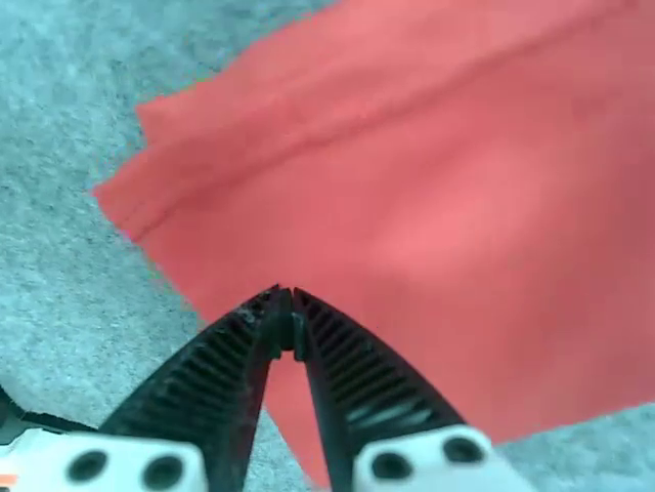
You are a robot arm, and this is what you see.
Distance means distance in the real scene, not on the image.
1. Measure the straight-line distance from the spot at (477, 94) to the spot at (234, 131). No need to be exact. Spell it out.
Seventy-three millimetres.
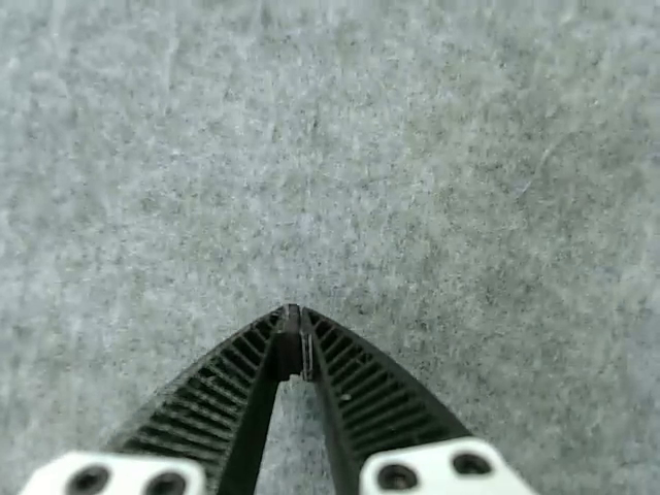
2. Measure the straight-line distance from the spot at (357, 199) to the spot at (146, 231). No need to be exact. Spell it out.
Sixty-eight millimetres.
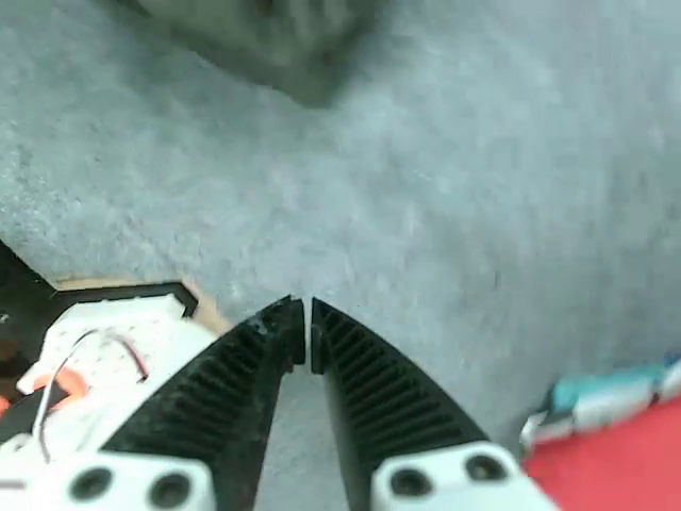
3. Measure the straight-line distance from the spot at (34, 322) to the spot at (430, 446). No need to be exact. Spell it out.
Two hundred seventeen millimetres.
